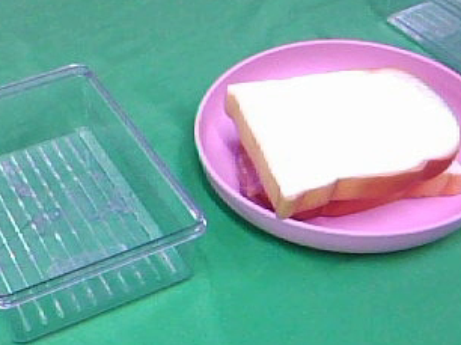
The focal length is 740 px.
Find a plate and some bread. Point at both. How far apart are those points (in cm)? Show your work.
Plate: at (406, 223), depth ≈ 48.4 cm
Bread: at (351, 133), depth ≈ 49.4 cm
Gap in the image plane ≈ 6.9 cm
Depth gap = 49.4 − 48.4 = 1.0 cm
Straight-line distance = √(gap in the image plane² + depth gap²) = √(6.9² + 1.0²) = 7.0 cm
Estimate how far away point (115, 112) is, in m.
0.506
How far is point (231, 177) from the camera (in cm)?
51.5
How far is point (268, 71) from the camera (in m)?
0.574
